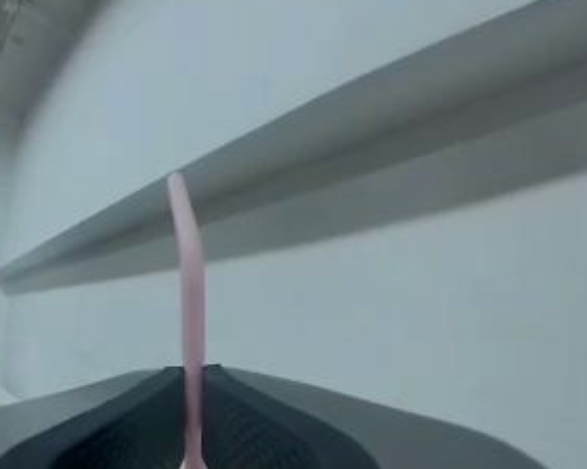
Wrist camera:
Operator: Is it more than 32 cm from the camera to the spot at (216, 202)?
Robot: Yep.
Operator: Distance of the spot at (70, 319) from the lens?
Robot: 111.4 cm.
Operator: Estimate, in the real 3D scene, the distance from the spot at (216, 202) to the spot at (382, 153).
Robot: 40.6 cm.
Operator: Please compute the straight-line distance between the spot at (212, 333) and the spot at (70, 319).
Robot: 88.0 cm.
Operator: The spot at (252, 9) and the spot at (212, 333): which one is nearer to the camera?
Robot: The spot at (252, 9).
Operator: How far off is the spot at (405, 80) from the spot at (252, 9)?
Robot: 36.2 cm.
